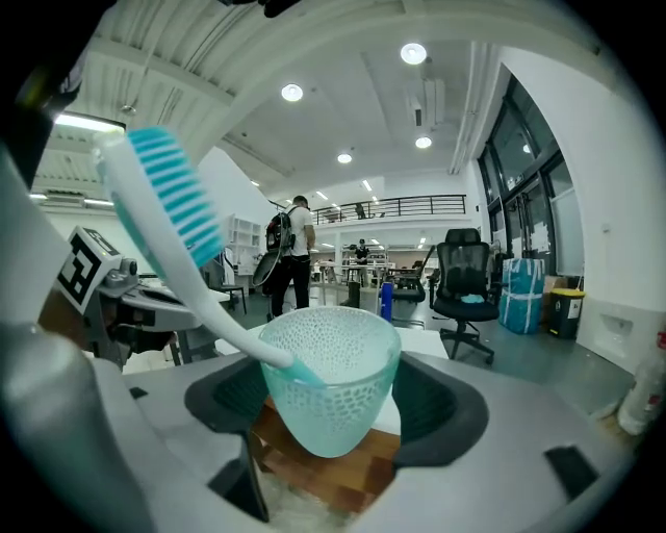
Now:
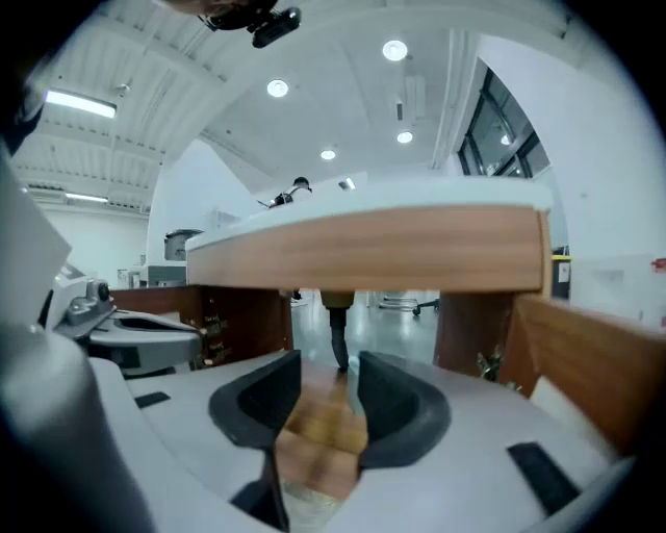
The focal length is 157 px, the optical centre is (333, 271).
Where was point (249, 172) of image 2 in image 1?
[265, 173]
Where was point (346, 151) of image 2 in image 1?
[363, 154]
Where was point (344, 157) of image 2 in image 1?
[361, 161]
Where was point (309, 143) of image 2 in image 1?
[325, 145]
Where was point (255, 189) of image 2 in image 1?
[269, 191]
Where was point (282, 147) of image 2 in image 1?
[298, 149]
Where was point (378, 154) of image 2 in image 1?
[395, 158]
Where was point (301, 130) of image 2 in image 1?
[317, 133]
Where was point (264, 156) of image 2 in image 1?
[280, 158]
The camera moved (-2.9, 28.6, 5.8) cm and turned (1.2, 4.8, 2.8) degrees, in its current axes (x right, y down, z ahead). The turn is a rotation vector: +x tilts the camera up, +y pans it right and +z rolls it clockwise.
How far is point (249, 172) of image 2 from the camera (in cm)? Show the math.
Match in image 1: (265, 173)
Lens distortion: too large to triangulate
Depth ≈ 615.6 cm
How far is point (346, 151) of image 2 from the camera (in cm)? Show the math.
Match in image 1: (363, 154)
Lens distortion: too large to triangulate
Depth ≈ 527.5 cm
